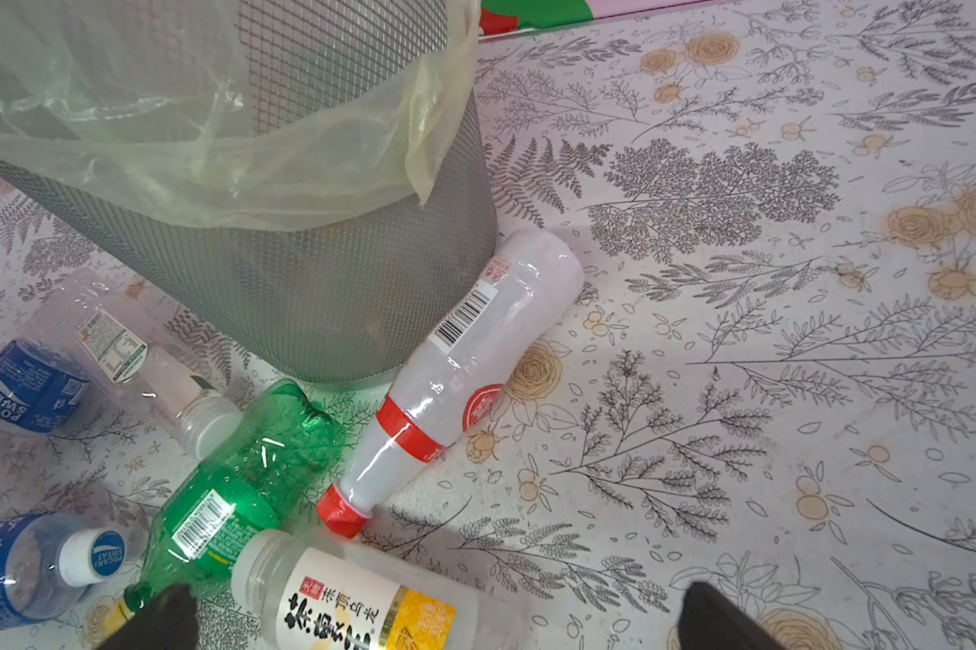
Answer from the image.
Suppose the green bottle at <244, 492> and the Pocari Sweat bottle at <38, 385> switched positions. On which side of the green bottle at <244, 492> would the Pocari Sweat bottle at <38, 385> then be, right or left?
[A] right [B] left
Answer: A
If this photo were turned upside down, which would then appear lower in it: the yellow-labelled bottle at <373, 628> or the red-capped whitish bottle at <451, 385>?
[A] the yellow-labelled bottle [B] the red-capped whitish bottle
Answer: B
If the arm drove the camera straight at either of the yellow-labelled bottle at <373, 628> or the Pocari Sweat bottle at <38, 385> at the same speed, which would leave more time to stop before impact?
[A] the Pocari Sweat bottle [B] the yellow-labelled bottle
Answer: A
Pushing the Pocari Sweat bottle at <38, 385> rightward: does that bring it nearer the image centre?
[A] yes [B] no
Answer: A
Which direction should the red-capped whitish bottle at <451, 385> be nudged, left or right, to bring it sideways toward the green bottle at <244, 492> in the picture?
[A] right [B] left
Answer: B
